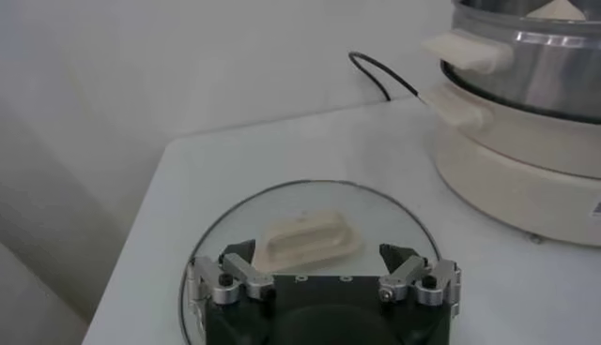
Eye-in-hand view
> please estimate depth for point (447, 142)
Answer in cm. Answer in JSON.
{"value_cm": 39.0}
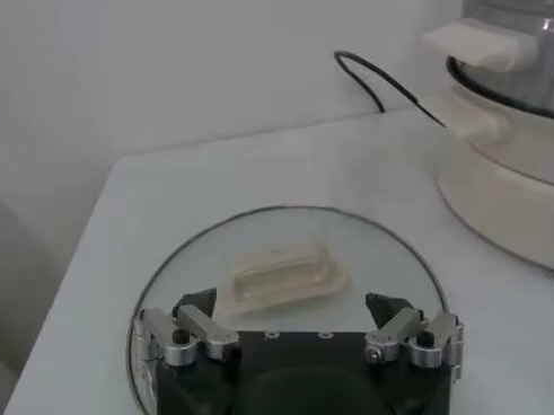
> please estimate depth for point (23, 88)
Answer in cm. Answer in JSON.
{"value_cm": 52.4}
